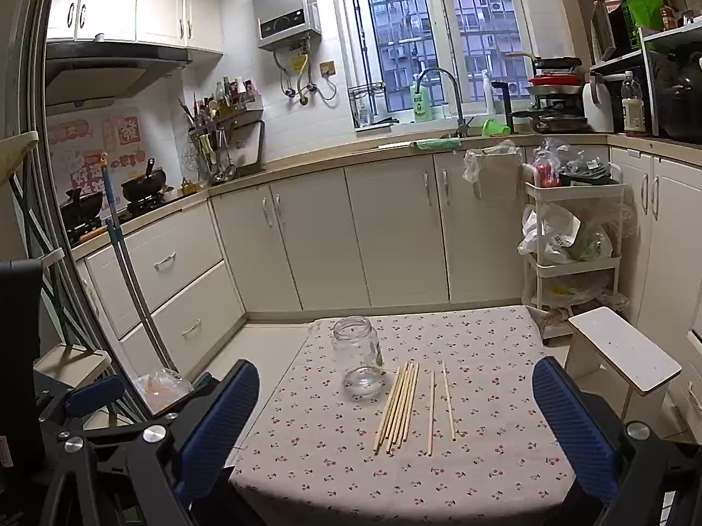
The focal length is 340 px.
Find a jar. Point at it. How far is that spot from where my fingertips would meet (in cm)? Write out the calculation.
Where the fingertips would meet: at (398, 362), depth: about 12.9 cm
Jar: at (355, 338), depth: about 55.7 cm
Ahead = object depth - fingertip depth = 55.7 - 12.9 = 42.8 cm
Right of the fingertips: about -7.0 cm
Down from the fingertips: about 7.9 cm
Total distance = sqrt(ahead^2 + right^2 + down^2) = sqrt(42.8^2 + (-7.0)^2 + 7.9^2) = 44.1 cm
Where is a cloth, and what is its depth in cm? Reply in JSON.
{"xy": [309, 470], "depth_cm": 42.1}
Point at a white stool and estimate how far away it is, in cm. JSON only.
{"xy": [611, 360], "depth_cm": 73.1}
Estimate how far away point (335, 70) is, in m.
1.660
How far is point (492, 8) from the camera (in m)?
1.479
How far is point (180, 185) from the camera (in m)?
1.855
